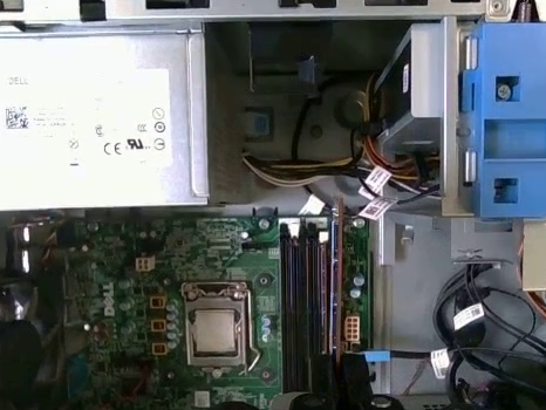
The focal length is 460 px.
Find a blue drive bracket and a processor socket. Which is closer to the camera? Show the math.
Blue drive bracket: at (518, 116), depth ≈ 19.6 cm
Processor socket: at (217, 332), depth ≈ 35.7 cm
Comparison: 19.6 < 35.7
Closer to the camera: blue drive bracket
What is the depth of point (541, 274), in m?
0.211
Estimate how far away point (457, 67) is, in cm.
20.1
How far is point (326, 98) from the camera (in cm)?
35.5
